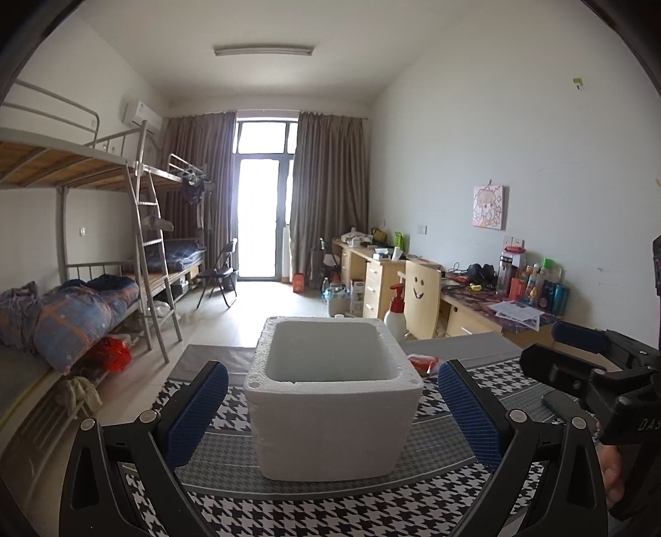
Is the point at (423, 218) nearer to the camera than the point located at (422, 302), or the other way round?
Answer:
The point located at (422, 302).
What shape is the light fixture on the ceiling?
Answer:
Long and narrow, like a bar
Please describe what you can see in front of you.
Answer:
I see an empty white foam box on a black-and-white patterned table between my gripper's jaws, with bunk beds on the left, cluttered desks on the right, and a bright glass door with curtains at the back of the room.
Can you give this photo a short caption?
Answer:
An open white foam box sits on a patterned tablecloth in a dorm room with bunk beds.
The white foam box located at (333, 417) from the point at (207, 113), distance? Roughly is fine. Don't use digits.
Answer:
Four hundred thirty-three centimetres.
Of the white foam box located at (333, 417) and the point at (207, 113), which sits deeper in the scene?
Answer:
The point at (207, 113).
